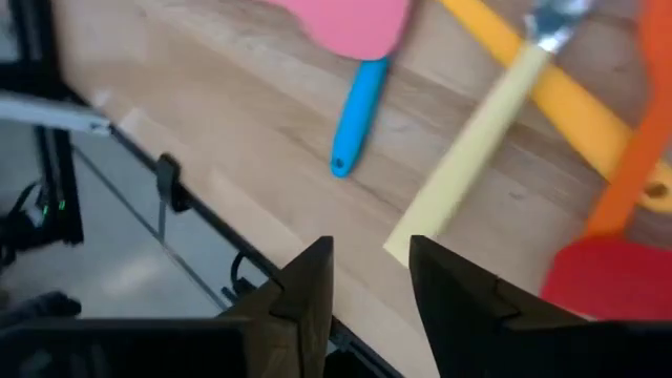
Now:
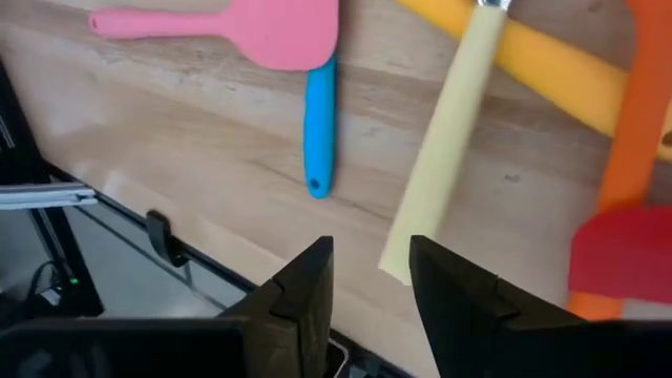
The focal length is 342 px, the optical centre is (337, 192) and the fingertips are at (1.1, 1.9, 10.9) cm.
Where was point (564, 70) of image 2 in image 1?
[583, 116]
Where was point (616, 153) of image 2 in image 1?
[608, 195]
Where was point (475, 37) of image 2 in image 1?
[518, 70]
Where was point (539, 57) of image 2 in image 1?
[566, 99]
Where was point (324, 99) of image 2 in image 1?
[370, 89]
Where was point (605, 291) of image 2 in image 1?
[570, 302]
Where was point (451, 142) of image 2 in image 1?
[475, 153]
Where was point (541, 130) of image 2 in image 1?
[550, 162]
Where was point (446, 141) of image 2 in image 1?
[471, 151]
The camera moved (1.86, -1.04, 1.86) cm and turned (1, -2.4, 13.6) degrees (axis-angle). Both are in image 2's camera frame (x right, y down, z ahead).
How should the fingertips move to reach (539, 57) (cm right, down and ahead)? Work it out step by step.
In image 1: (566, 99)
Lens distortion: small, but the parallax is too slight for a reliable depth
Depth ≈ 11.5 cm
Right of the camera = (x − centre x) × depth ÷ focal length = (539 − 337) × 11.5 ÷ 342 = 6.8 cm
Down from the camera = (y − centre y) × depth ÷ focal length = (57 − 192) × 11.5 ÷ 342 = -4.5 cm
Offset = (right, down, depth) − fingertips = (6.8, -4.5, 11.5) − (1.1, 1.9, 10.9) = (5.7, -6.4, 0.6) cm
Between the fingers? no
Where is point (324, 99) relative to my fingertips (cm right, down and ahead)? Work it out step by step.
In image 1: (370, 89)
Lens distortion: small
Corrected for the turn = (370, 89) rotated by (-1, 2.4, -13.6) degrees = (360, 89)
Shift in x = 360 − 324 = 36 px
Pixels from centre = 360 − 337 = 23 px
Depth = (focal length × move right − pixels from centre × move ahead) ÷ shift = (342 × 1.86 − 23 × 1.86) ÷ 36 = (636.12 − 42.78) ÷ 36 = 593.34 ÷ 36 = 16.5 cm
Right of the camera = (x − centre x) × depth ÷ focal length = (324 − 337) × 16.5 ÷ 342 = -0.6 cm
Down from the camera = (y − centre y) × depth ÷ focal length = (99 − 192) × 16.5 ÷ 342 = -4.5 cm
Offset = (right, down, depth) − fingertips = (-0.6, -4.5, 16.5) − (1.1, 1.9, 10.9) = (-1.7, -6.4, 5.6) cm
Between the fingers? no
